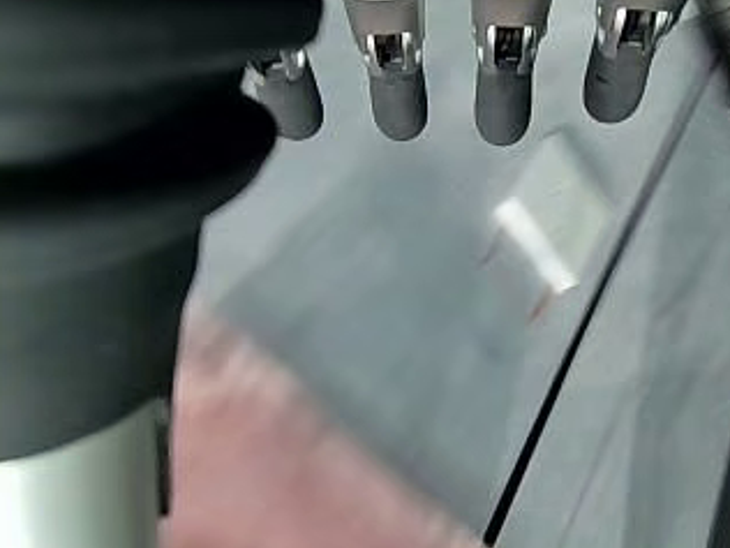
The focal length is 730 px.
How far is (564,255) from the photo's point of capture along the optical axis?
20.03 inches

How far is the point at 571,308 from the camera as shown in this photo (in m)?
0.510

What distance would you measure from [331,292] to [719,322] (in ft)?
1.384

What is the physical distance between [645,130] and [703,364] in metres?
0.212

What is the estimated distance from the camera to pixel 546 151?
1.649 ft

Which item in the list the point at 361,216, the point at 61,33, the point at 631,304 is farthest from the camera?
the point at 631,304

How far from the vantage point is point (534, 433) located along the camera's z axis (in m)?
0.477

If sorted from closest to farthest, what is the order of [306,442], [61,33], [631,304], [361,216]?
1. [61,33]
2. [306,442]
3. [361,216]
4. [631,304]

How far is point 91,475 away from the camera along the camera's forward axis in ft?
0.243

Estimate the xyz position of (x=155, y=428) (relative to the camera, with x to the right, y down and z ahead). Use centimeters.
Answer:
(-2.1, 1.6, 7.9)

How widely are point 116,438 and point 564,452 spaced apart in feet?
1.519

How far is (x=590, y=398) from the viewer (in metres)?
0.514

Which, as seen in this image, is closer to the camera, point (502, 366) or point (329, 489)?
point (329, 489)

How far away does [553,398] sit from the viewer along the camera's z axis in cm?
49.1

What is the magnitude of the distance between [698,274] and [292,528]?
0.452m

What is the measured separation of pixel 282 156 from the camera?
377 millimetres

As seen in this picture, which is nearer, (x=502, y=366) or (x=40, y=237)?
(x=40, y=237)

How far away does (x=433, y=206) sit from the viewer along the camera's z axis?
1.437ft

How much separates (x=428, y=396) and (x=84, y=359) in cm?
37.1

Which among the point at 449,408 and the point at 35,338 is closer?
the point at 35,338

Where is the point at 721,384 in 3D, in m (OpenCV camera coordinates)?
(0.323, 0.101, 0.628)

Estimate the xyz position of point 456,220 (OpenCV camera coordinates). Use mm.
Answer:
(57, -33, 448)
